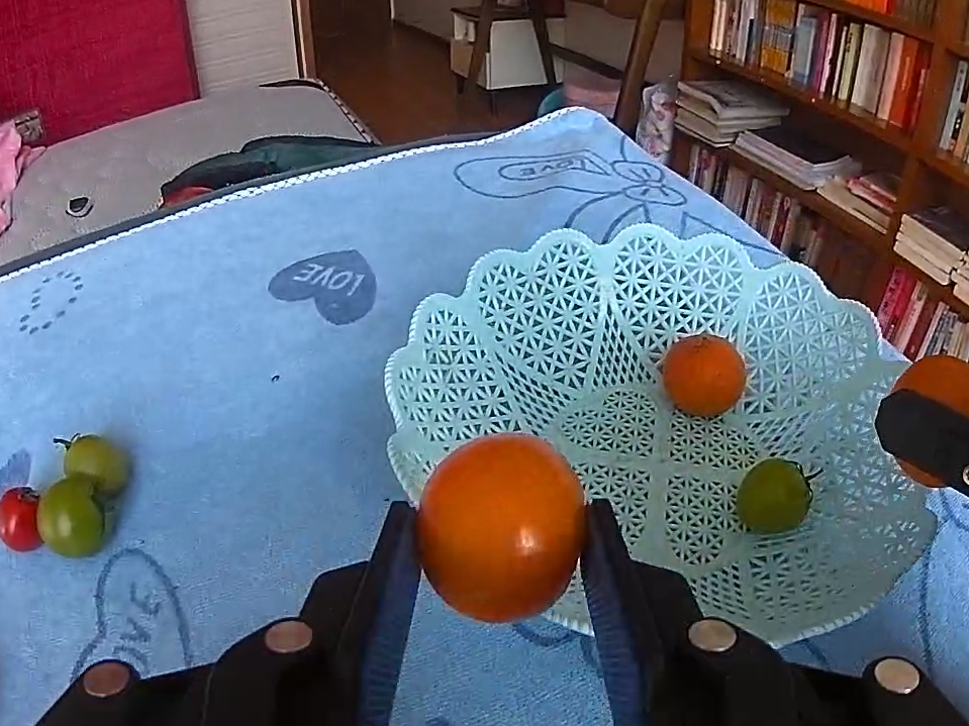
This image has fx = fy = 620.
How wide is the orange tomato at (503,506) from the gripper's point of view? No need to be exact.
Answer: Somewhere near 31mm.
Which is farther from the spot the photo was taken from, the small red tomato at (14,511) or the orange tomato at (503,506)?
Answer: The small red tomato, I'd say.
